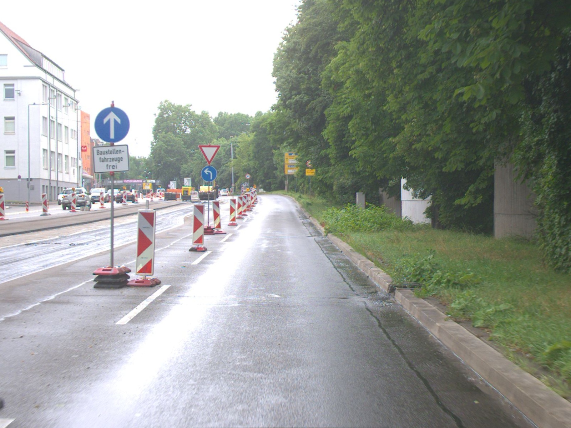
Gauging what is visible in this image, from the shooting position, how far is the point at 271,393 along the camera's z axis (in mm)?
9509

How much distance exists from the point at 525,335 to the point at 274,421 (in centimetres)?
366

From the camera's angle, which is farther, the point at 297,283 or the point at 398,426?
the point at 297,283

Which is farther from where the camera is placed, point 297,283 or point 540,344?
point 297,283

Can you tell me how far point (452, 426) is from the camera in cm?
831

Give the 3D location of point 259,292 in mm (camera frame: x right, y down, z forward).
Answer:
(-414, 1241, 19429)

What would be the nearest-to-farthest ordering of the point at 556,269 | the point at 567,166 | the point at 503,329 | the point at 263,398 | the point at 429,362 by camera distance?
the point at 263,398, the point at 429,362, the point at 503,329, the point at 567,166, the point at 556,269

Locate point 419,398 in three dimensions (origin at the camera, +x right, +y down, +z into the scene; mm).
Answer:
(1043, 1424, 9504)

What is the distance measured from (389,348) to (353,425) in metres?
4.01

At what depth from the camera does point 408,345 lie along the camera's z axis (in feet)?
41.7

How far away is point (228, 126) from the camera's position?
45.4 m

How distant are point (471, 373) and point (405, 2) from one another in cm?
1762

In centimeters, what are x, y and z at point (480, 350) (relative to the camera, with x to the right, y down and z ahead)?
(179, 125, 1124)

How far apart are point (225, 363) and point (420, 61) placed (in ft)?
58.0

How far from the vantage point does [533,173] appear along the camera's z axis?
28.0 meters

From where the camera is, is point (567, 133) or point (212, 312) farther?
point (567, 133)

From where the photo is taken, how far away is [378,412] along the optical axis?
878cm

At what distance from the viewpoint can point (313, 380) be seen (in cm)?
1028

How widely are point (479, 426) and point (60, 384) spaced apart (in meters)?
3.57

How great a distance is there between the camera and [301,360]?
11619 millimetres

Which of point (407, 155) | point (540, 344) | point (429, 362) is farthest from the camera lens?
point (407, 155)

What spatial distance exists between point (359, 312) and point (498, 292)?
1856 mm

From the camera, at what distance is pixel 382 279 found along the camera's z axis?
22391mm
